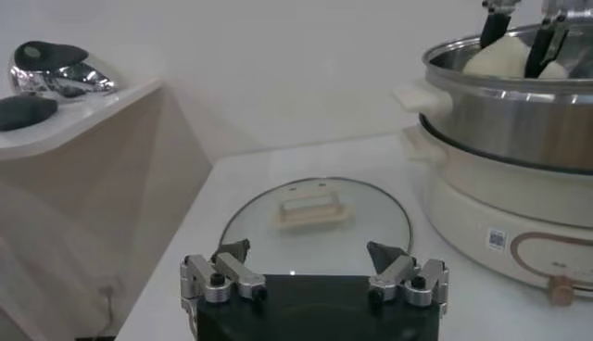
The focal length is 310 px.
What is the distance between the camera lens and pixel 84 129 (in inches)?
17.34

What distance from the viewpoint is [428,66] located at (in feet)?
1.061

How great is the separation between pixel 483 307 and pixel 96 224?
96.3cm

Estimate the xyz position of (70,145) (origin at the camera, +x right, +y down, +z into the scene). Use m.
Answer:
(-0.566, -0.064, 0.753)

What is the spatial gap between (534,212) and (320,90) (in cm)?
47.2

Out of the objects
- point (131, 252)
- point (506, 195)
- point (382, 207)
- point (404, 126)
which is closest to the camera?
point (506, 195)

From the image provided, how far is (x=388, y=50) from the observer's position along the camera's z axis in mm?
616

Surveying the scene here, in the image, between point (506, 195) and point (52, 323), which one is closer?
point (506, 195)

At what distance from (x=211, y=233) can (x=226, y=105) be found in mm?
323

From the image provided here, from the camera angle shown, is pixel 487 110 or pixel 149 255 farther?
pixel 149 255

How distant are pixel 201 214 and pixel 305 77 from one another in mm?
351

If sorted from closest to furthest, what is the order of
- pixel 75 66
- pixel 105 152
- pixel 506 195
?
pixel 506 195
pixel 75 66
pixel 105 152

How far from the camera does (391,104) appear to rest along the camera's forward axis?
2.202 feet

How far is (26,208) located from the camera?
33.86 inches

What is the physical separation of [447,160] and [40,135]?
1.674 feet

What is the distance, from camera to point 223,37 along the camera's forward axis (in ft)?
2.017

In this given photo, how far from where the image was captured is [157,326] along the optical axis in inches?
13.74

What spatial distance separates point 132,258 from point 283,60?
76.3cm

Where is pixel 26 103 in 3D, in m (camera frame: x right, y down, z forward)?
(-0.415, -0.104, 0.461)

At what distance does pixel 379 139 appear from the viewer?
68.3 centimetres

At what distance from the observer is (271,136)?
0.721 m

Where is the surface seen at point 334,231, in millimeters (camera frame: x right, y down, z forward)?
(54, 86, 444)

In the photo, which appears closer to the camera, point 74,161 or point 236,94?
point 236,94
